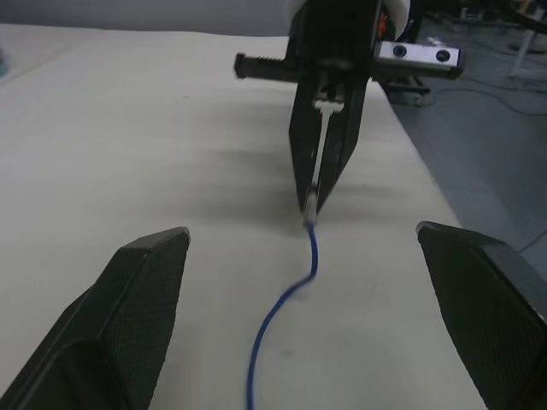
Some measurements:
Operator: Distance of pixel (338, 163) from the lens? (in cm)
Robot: Approximately 16.2 cm
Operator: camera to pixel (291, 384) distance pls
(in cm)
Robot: Approximately 12.5 cm
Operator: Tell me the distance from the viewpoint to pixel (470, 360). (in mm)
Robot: Approximately 74 mm
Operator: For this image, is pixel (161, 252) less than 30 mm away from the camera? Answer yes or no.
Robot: No
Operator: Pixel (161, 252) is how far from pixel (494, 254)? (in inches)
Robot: Approximately 2.9 in
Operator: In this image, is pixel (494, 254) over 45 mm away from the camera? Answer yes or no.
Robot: Yes
